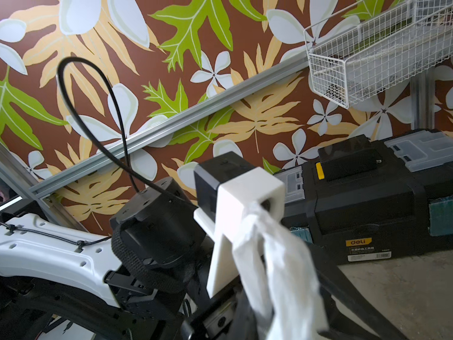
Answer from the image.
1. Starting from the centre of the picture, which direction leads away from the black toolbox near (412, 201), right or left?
Left
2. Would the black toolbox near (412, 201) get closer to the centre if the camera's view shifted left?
No
